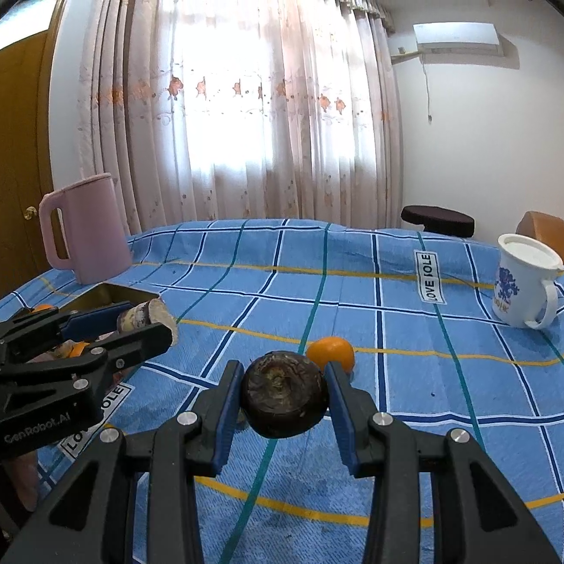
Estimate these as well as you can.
Which would the camera see as farther away: the dark stool or the dark brown fruit at x=284, y=398?
The dark stool is further away.
Give me the width of the dark brown fruit at x=284, y=398, please.
I'd say 36 millimeters.
I need to know which is nearer the camera, the orange fruit at x=330, y=349 or the pink jug.
The orange fruit is closer to the camera.
